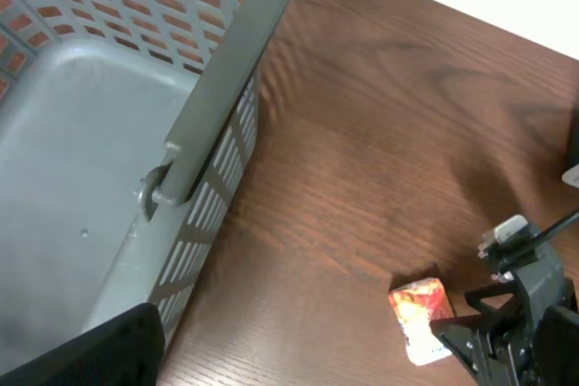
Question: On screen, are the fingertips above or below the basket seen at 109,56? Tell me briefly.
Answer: The fingertips appear below the basket seen at 109,56 in the image.

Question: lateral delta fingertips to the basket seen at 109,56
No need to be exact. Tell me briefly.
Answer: Roughly 250 mm left for the basket seen at 109,56.

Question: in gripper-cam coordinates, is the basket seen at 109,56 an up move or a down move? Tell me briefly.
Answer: In the picture, up.

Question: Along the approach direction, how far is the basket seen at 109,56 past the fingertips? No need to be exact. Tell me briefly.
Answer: Estimated 356 mm.

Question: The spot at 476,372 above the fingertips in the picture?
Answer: No.

